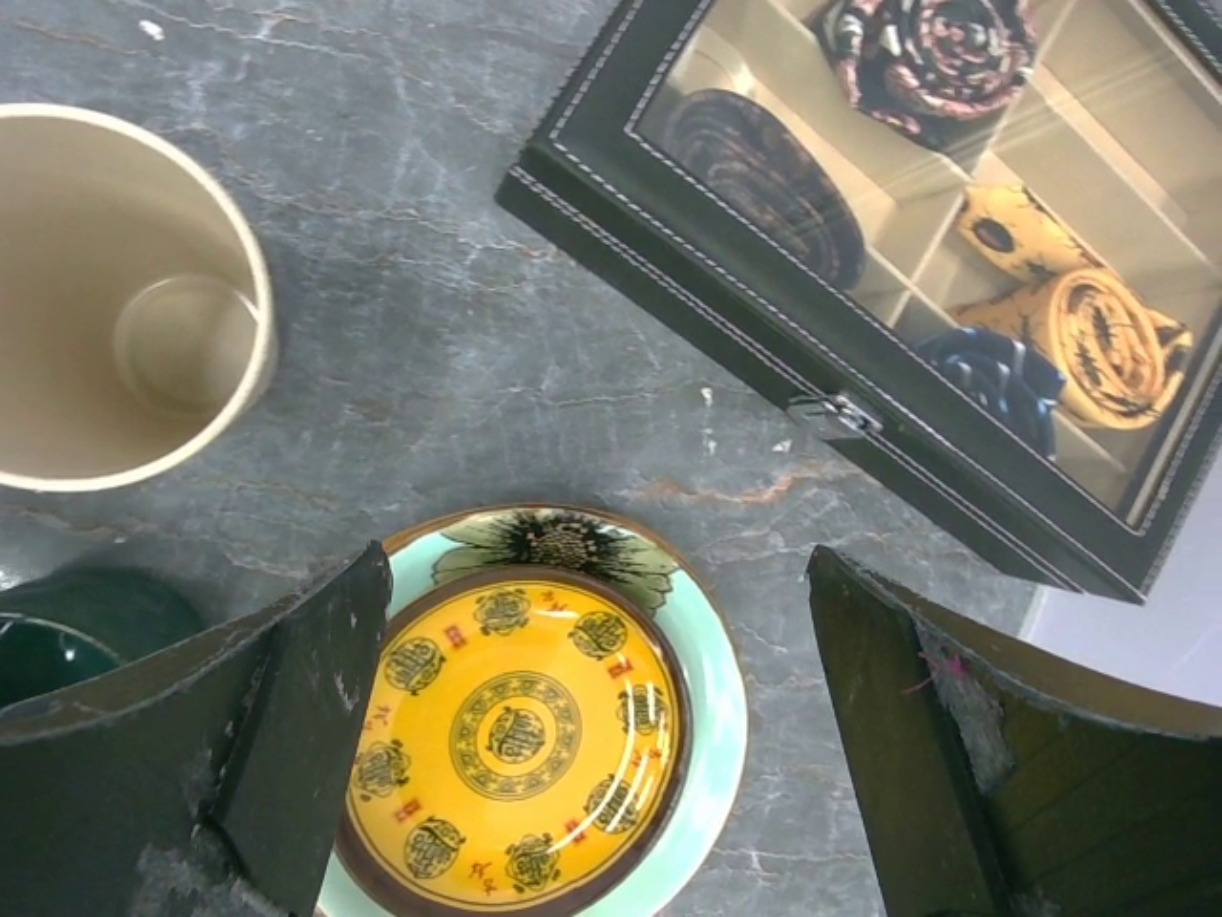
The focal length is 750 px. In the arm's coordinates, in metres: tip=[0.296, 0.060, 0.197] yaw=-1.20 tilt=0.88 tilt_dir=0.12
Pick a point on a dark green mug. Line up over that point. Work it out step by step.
Dark green mug: at (73, 625)
Spot straight below the gripper: (491, 504)
Offset right in the picture ≈ -0.127 m
Offset up in the picture ≈ -0.028 m
Picture right, in the arm's axes = (cos(yaw), sin(yaw)) = (cos(-1.20), sin(-1.20)) = (0.362, -0.932)
Picture up, in the arm's axes = (-sin(yaw), cos(yaw)) = (0.932, 0.362)
Move = offset right × picture right + offset up × picture up = -0.127 × (0.362, -0.932) + (-0.028) × (0.932, 0.362) = (-0.072, 0.108) m
New position = tip + move = (0.296, 0.060) + (-0.072, 0.108) = (0.224, 0.168) m
Distance to move = √((-0.072)² + 0.108²) = 0.130 m
Lined up to begin with (within 0.02 m)? 0.130 ≥ 0.02, so no
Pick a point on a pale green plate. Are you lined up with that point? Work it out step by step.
Pale green plate: at (592, 543)
Spot straight below the gripper: (491, 504)
Offset right in the picture ≈ 0.043 m
Offset up in the picture ≈ -0.018 m
Picture right, in the arm's axes = (cos(yaw), sin(yaw)) = (cos(-1.20), sin(-1.20)) = (0.362, -0.932)
Picture up, in the arm's axes = (-sin(yaw), cos(yaw)) = (0.932, 0.362)
Move = offset right × picture right + offset up × picture up = 0.043 × (0.362, -0.932) + (-0.018) × (0.932, 0.362) = (-0.001, -0.047) m
New position = tip + move = (0.296, 0.060) + (-0.001, -0.047) = (0.295, 0.013) m
Distance to move = √((-0.001)² + (-0.047)²) = 0.047 m
Lined up (within 0.02 m)? 0.047 ≥ 0.02, so no
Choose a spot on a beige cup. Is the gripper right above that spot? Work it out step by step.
Beige cup: at (138, 329)
Spot straight below the gripper: (491, 504)
Offset right in the picture ≈ -0.131 m
Offset up in the picture ≈ 0.068 m
Picture right, in the arm's axes = (cos(yaw), sin(yaw)) = (cos(-1.20), sin(-1.20)) = (0.362, -0.932)
Picture up, in the arm's axes = (-sin(yaw), cos(yaw)) = (0.932, 0.362)
Move = offset right × picture right + offset up × picture up = -0.131 × (0.362, -0.932) + 0.068 × (0.932, 0.362) = (0.016, 0.147) m
New position = tip + move = (0.296, 0.060) + (0.016, 0.147) = (0.312, 0.207) m
Distance to move = √(0.016² + 0.147²) = 0.148 m
Lined up (within 0.02 m)? 0.148 ≥ 0.02, so no
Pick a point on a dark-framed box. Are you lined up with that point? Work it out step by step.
Dark-framed box: at (930, 218)
Spot straight below the gripper: (491, 504)
Offset right in the picture ≈ 0.188 m
Offset up in the picture ≈ 0.121 m
Picture right, in the arm's axes = (cos(yaw), sin(yaw)) = (cos(-1.20), sin(-1.20)) = (0.362, -0.932)
Picture up, in the arm's axes = (-sin(yaw), cos(yaw)) = (0.932, 0.362)
Move = offset right × picture right + offset up × picture up = 0.188 × (0.362, -0.932) + 0.121 × (0.932, 0.362) = (0.181, -0.131) m
New position = tip + move = (0.296, 0.060) + (0.181, -0.131) = (0.477, -0.071) m
Distance to move = √(0.181² + (-0.131)²) = 0.223 m
Lined up (within 0.02 m)? 0.223 ≥ 0.02, so no
